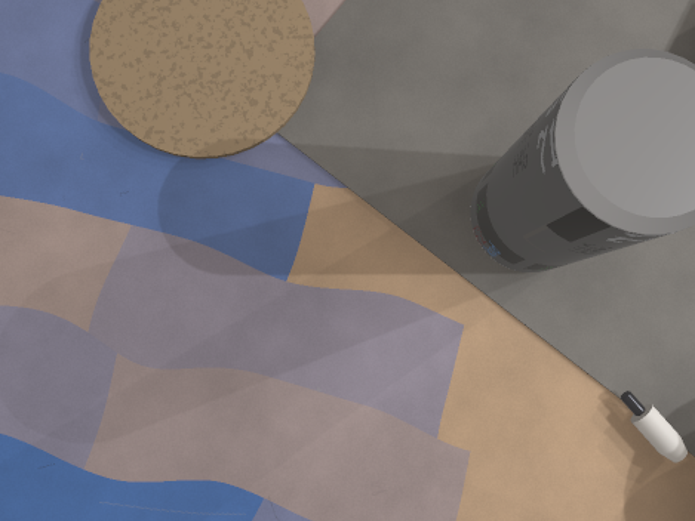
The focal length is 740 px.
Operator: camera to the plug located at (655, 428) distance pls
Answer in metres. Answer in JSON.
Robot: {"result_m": 0.311}
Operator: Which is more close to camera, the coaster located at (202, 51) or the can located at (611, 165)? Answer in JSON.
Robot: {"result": "can"}
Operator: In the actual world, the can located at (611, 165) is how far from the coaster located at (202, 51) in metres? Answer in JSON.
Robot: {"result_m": 0.203}
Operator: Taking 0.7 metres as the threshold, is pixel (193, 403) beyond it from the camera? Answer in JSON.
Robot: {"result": false}
